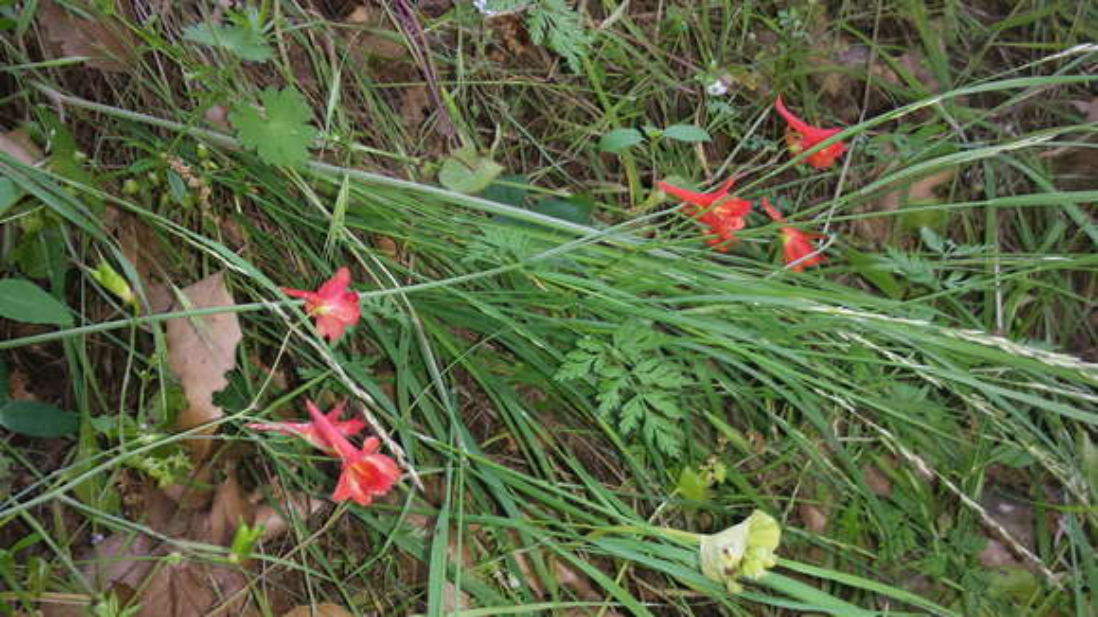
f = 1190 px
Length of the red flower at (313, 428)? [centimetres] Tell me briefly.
I'd put the red flower at (313, 428) at 4.1 cm.
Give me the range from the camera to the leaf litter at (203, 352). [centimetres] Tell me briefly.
Somewhere near 44.8 cm.
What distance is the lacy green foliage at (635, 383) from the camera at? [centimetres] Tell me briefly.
Depth: 47.6 cm.
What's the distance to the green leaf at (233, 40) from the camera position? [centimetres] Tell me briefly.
Roughly 45.5 cm from the viewpoint.
